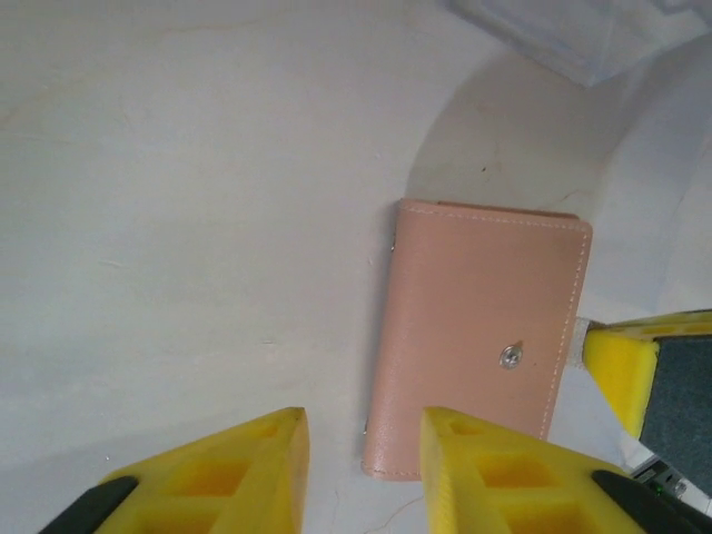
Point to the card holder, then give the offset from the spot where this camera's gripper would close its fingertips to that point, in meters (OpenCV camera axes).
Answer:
(480, 324), offset (0.043, -0.014, 0.064)

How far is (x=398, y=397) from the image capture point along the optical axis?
0.515ft

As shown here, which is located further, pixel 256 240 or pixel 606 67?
pixel 606 67

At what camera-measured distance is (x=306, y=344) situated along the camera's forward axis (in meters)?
0.147

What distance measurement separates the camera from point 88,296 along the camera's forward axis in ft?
0.349

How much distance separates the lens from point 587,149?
219mm

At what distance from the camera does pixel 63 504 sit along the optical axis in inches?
4.49

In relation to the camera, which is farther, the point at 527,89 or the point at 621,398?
the point at 527,89

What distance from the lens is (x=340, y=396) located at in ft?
0.528

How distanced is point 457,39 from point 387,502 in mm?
190

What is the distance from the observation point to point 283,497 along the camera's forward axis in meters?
0.069

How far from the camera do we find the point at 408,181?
156 mm

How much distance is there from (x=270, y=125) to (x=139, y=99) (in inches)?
1.33

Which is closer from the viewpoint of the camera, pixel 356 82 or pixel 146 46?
pixel 146 46

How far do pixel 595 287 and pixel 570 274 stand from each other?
115 millimetres

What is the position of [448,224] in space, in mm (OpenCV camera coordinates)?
(31, -14, 148)

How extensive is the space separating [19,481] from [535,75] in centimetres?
22.1

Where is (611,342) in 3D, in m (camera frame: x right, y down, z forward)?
(0.092, 0.027, 0.156)
